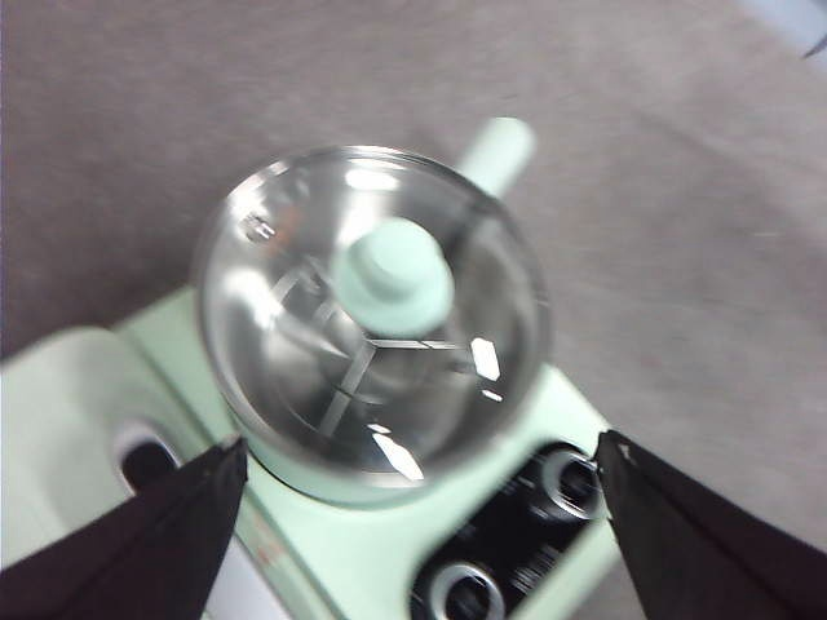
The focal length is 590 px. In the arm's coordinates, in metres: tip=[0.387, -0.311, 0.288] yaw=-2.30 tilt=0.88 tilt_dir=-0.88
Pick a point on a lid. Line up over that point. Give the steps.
Lid: pixel (376, 311)
Spot straight below the gripper: (359, 559)
Error right in the image ≈ -0.005 m, after correcting for the viewing angle (in raw pixels, the point is right of the landing spot)
Error up in the image ≈ 0.079 m
Image right, in the arm's axes = (cos(yaw), sin(yaw)) = (cos(-2.30), sin(-2.30)) = (-0.666, -0.746)
Image up, in the arm's axes = (-sin(yaw), cos(yaw)) = (0.746, -0.666)
Move = error right * image right + error up * image up = -0.005 * (-0.666, -0.746) + 0.079 * (0.746, -0.666) = (0.062, -0.049) m
Goal = tip + move = (0.387, -0.311) + (0.062, -0.049) = (0.449, -0.360) m
Length of the move = sqrt(0.062^2 + (-0.049)^2) = 0.079 m
Lined up already (within 0.02 m)? 0.079 >= 0.02, so no
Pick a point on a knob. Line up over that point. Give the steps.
Knob: pixel (390, 274)
Spot straight below the gripper: (359, 559)
Error right in the image ≈ -0.002 m
Error up in the image ≈ 0.084 m
Image right, in the arm's axes = (cos(yaw), sin(yaw)) = (cos(-2.30), sin(-2.30)) = (-0.666, -0.746)
Image up, in the arm's axes = (-sin(yaw), cos(yaw)) = (0.746, -0.666)
Move = error right * image right + error up * image up = -0.002 * (-0.666, -0.746) + 0.084 * (0.746, -0.666) = (0.064, -0.054) m
Goal = tip + move = (0.387, -0.311) + (0.064, -0.054) = (0.451, -0.365) m
Length of the move = sqrt(0.064^2 + (-0.054)^2) = 0.084 m
Lined up already (within 0.02 m)? 0.084 >= 0.02, so no
